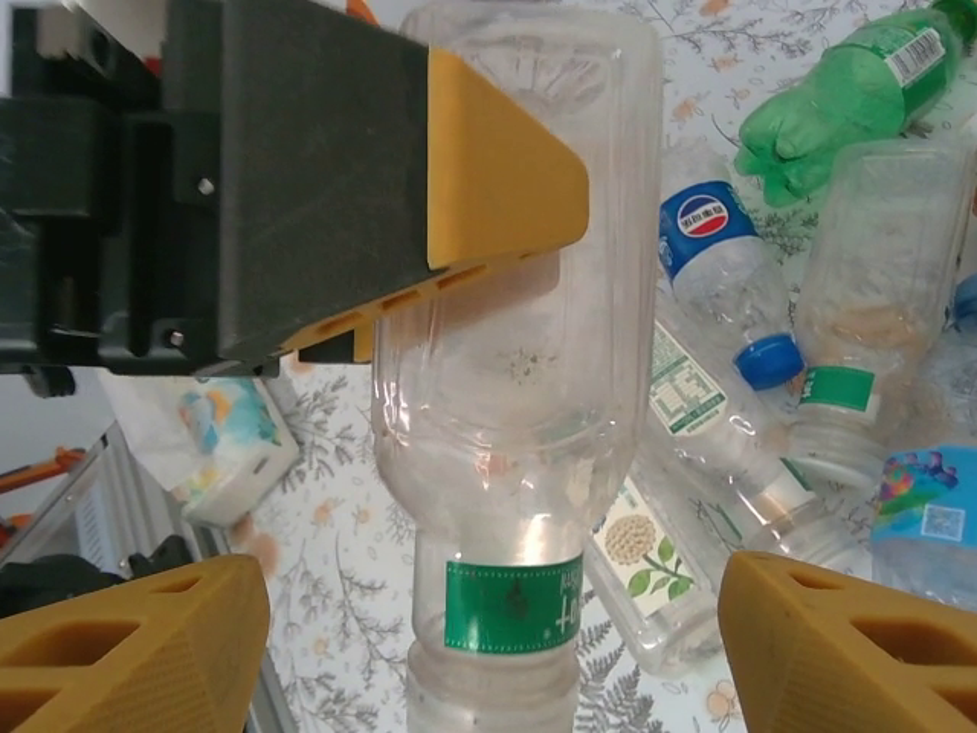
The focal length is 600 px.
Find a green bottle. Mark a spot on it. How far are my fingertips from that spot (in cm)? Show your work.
Where the fingertips would meet: at (493, 584), depth ~ 9.4 cm
Green bottle: at (883, 77), depth ~ 31.2 cm
Ahead = object depth - fingertip depth = 31.2 - 9.4 = 21.8 cm
Right of the fingertips ~ 20.5 cm
Down from the fingertips ~ -18.5 cm
Total distance = sqrt(ahead**2 + right**2 + down**2) = sqrt(21.8**2 + 20.5**2 + (-18.5)**2) = 35.2 cm
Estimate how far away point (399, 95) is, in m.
0.096
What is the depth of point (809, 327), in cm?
29.6
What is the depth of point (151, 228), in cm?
10.3
